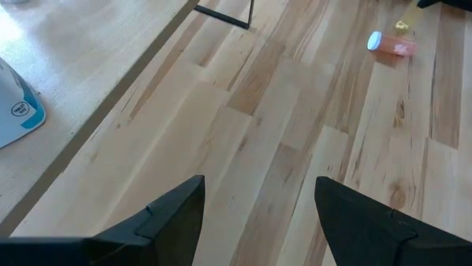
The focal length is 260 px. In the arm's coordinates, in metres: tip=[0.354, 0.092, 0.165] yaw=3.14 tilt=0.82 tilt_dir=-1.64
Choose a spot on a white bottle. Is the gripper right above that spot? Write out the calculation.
White bottle: pixel (16, 114)
Spot straight below the gripper: (241, 240)
Gap right in the image ≈ -0.126 m
Gap up in the image ≈ 0.042 m
Image right, in the arm's axes = (cos(yaw), sin(yaw)) = (cos(3.14), sin(3.14)) = (-1.000, 0.002)
Image up, in the arm's axes = (-sin(yaw), cos(yaw)) = (-0.002, -1.000)
Move = gap right * image right + gap up * image up = -0.126 * (-1.000, 0.002) + 0.042 * (-0.002, -1.000) = (0.126, -0.042) m
New position = tip + move = (0.354, 0.092) + (0.126, -0.042) = (0.480, 0.050) m
Length of the move = sqrt(0.126^2 + (-0.042)^2) = 0.133 m
Lined up (within 0.02 m)? 0.133 >= 0.02, so no
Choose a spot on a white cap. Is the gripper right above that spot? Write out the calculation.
White cap: pixel (374, 40)
Spot straight below the gripper: (241, 240)
Gap right in the image ≈ 0.206 m
Gap up in the image ≈ 0.288 m
Image right, in the arm's axes = (cos(yaw), sin(yaw)) = (cos(3.14), sin(3.14)) = (-1.000, 0.002)
Image up, in the arm's axes = (-sin(yaw), cos(yaw)) = (-0.002, -1.000)
Move = gap right * image right + gap up * image up = 0.206 * (-1.000, 0.002) + 0.288 * (-0.002, -1.000) = (-0.207, -0.288) m
New position = tip + move = (0.354, 0.092) + (-0.207, -0.288) = (0.147, -0.196) m
Length of the move = sqrt((-0.207)^2 + (-0.288)^2) = 0.355 m
Lined up (within 0.02 m)? 0.355 >= 0.02, so no
